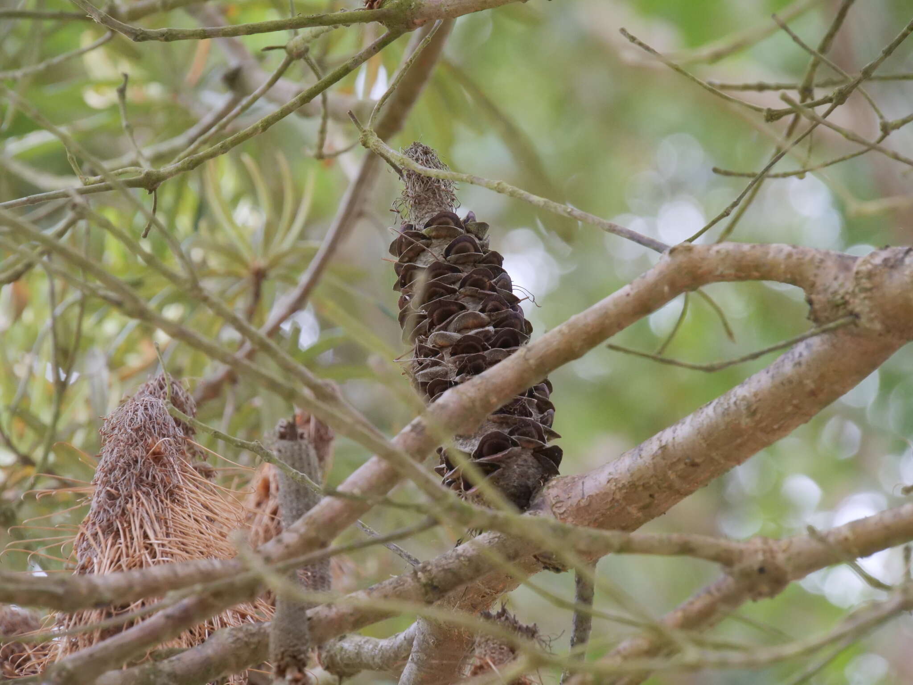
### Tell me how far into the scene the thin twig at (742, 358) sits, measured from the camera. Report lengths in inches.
Maybe 17.6 inches.

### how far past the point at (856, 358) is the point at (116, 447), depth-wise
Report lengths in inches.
It's 4.8 inches deeper.

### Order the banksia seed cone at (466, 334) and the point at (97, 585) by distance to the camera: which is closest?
The point at (97, 585) is in front.

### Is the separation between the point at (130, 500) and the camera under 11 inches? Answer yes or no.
no

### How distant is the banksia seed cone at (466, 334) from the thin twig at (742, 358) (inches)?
That's roughly 5.2 inches.

